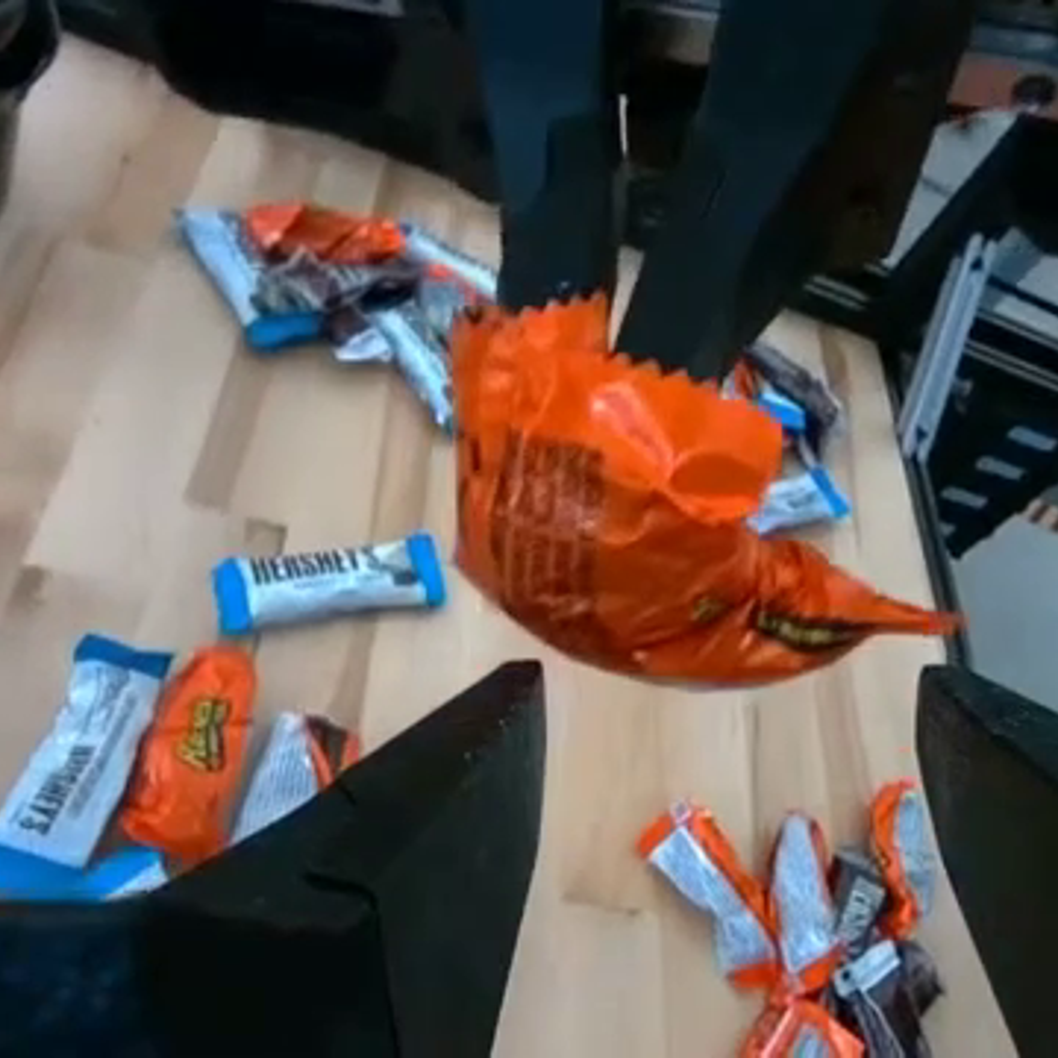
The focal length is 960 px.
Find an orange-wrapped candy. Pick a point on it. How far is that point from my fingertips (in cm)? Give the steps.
Where the fingertips would meet: pixel (737, 705), depth ≈ 11.0 cm
Orange-wrapped candy: pixel (618, 465), depth ≈ 9.1 cm
Forward = object depth - fingertip depth = 9.1 - 11.0 = -1.9 cm
Right of the fingertips ≈ -1.3 cm
Down from the fingertips ≈ -2.6 cm
Distance = sqrt(forward^2 + right^2 + down^2) = sqrt((-1.9)^2 + (-1.3)^2 + (-2.6)^2) = 3.5 cm
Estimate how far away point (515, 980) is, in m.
0.35
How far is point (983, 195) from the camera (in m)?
0.62
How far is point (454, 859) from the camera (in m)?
0.07
